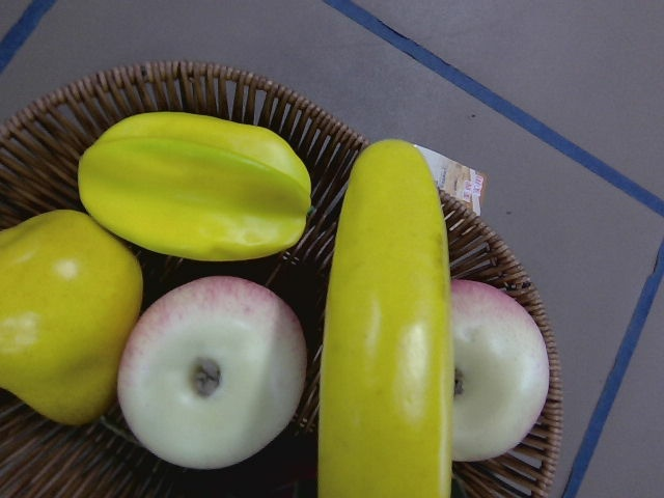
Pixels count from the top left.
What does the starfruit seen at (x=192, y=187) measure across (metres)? 0.065 m
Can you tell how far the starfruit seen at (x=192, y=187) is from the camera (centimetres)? 20.4 cm
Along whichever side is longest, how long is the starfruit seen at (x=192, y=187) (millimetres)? 103 mm
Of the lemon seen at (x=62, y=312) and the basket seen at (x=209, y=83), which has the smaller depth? the lemon
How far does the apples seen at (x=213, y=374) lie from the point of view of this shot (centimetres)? 18.5 cm
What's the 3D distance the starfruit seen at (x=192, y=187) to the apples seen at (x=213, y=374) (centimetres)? 7.8 cm
